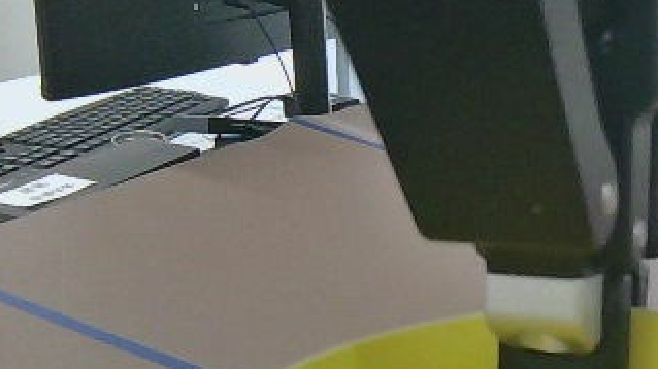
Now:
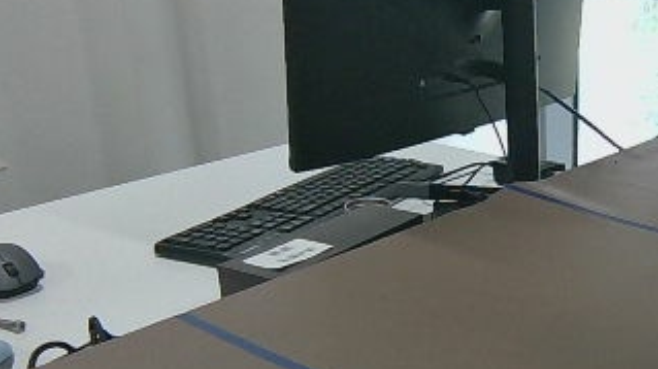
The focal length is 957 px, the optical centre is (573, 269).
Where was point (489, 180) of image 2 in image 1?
[278, 114]
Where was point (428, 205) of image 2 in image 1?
[208, 139]
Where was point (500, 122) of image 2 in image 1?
[285, 52]
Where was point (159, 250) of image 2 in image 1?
out of view
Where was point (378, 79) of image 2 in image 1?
[144, 0]
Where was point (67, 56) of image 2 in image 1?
out of view
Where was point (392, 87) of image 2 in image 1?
[161, 10]
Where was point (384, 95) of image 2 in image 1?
[152, 19]
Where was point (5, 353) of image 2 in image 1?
out of view
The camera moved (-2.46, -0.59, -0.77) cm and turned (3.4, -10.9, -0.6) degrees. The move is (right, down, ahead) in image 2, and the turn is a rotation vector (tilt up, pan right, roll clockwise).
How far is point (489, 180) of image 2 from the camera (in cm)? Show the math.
Same point in image 1: (278, 114)
Lens distortion: small
Without the rotation = (278, 114) rotated by (-3.4, 10.9, 0.6) degrees = (471, 175)
Parallax in x = 471 − 489 = -18 px
Pixels from centre = 471 − 573 = -102 px
Depth = (focal length × move right − pixels from centre × move ahead) ÷ parallax = (957 × (-2.46) − (-102) × (-0.77)) ÷ (-18) = (-2354.22 − 78.54) ÷ (-18) = -2432.76 ÷ (-18) = 135.2 cm
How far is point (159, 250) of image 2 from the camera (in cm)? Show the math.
Same point in image 1: out of view, so can't triangulate
Depth by eye ≈ 113.2 cm
